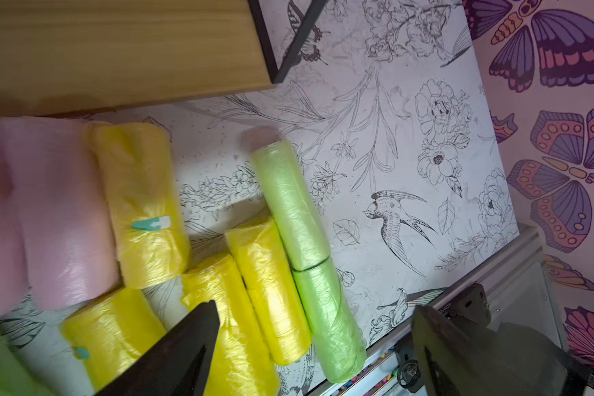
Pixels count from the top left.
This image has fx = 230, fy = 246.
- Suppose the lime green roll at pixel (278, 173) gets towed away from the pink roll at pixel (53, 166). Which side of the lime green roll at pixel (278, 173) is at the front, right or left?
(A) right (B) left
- A
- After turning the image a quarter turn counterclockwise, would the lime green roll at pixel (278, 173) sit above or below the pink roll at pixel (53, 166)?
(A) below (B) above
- B
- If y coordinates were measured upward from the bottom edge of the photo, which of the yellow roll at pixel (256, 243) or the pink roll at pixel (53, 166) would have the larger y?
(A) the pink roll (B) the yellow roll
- A
